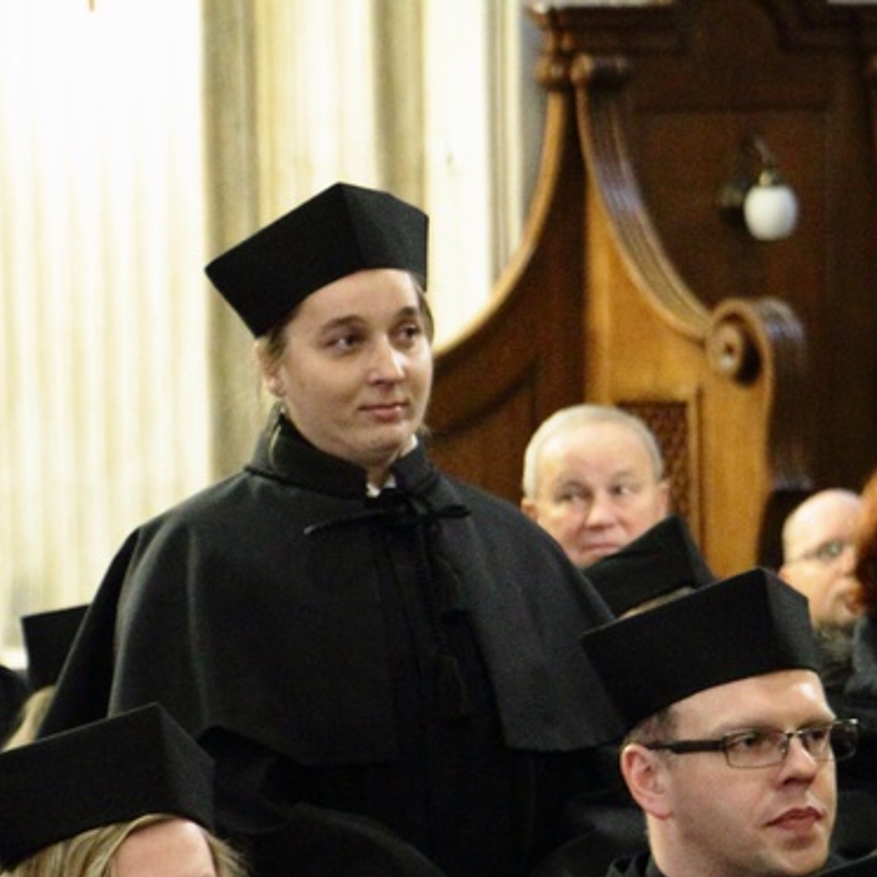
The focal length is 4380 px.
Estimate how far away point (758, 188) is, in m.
12.281
